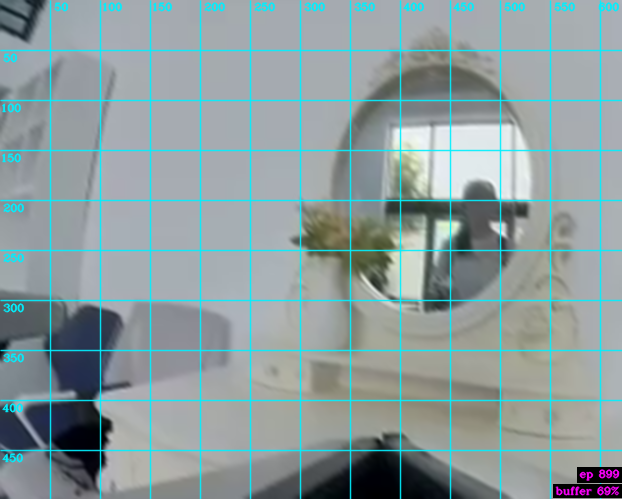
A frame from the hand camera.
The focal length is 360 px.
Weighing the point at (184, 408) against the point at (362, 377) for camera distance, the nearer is the point at (184, 408).
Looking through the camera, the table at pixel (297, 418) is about 0.60 m away.
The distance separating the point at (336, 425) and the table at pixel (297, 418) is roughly 0.07 m.
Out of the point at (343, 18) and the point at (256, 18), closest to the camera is the point at (343, 18).
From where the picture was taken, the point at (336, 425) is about 0.58 m away.
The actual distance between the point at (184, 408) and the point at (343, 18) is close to 1.03 m.
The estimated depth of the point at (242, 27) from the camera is 1.15 m.
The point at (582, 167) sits 0.60 m from the camera.
